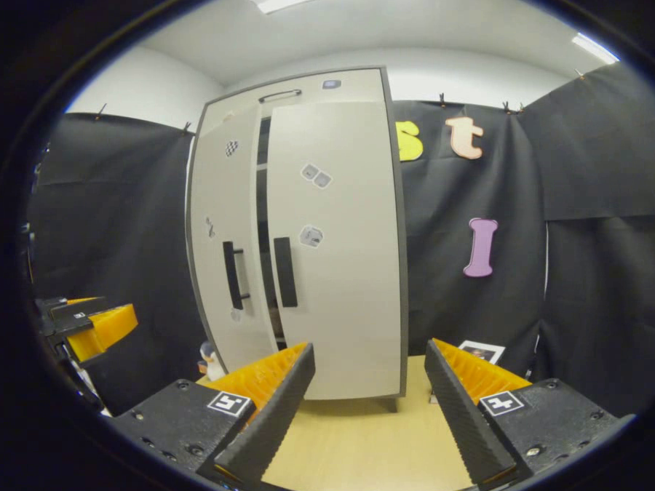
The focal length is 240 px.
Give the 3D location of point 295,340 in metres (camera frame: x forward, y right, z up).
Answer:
(0.457, -0.076, -0.229)

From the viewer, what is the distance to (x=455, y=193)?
879 millimetres

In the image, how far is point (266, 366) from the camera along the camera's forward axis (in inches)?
4.30

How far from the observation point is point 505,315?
79.5 centimetres

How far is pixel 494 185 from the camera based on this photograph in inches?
32.07

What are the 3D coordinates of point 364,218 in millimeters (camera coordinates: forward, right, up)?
(430, 69, 58)

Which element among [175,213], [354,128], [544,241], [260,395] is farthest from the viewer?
[175,213]

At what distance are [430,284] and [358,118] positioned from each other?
80.3 cm

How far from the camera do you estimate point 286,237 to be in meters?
0.437

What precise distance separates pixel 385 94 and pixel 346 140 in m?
0.180

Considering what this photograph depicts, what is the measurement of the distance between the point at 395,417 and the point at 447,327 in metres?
0.582

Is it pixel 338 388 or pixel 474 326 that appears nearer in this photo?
pixel 338 388

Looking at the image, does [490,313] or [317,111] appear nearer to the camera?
[317,111]

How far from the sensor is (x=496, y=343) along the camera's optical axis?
802 millimetres

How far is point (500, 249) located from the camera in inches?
32.09

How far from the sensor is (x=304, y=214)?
0.444 m

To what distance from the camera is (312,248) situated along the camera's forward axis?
445mm

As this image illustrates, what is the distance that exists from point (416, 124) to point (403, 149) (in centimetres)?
18.9

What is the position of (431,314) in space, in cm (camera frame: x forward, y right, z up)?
(91.3, 45.8, -35.3)

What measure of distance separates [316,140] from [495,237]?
0.882 metres

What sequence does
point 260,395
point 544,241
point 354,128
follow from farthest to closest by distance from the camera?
point 544,241 > point 354,128 > point 260,395

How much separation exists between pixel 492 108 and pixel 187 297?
194.7 cm
